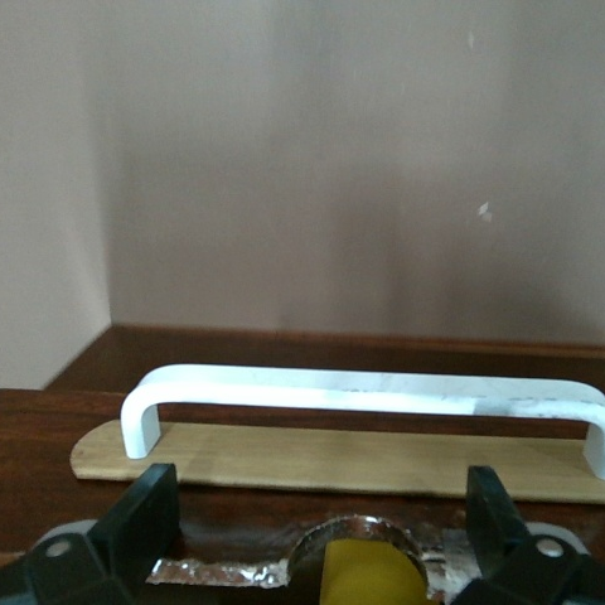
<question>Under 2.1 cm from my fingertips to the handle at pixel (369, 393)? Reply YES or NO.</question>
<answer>NO.</answer>
